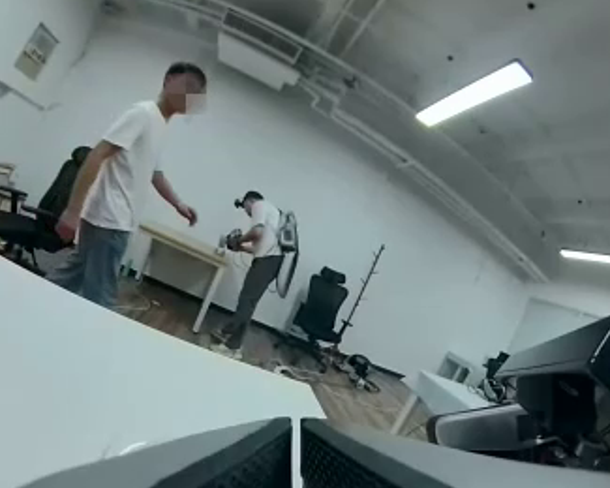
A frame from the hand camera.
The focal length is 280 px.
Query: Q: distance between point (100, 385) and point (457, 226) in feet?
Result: 15.5 feet
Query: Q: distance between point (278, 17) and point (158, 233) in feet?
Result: 8.9 feet
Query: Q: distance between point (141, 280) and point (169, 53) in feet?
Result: 9.4 feet
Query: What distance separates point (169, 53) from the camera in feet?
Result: 10.1 feet
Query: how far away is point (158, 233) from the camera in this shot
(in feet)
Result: 7.6 feet
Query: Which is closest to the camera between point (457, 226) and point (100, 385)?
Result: point (100, 385)
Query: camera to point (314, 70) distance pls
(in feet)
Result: 9.8 feet
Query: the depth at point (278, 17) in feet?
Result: 9.3 feet
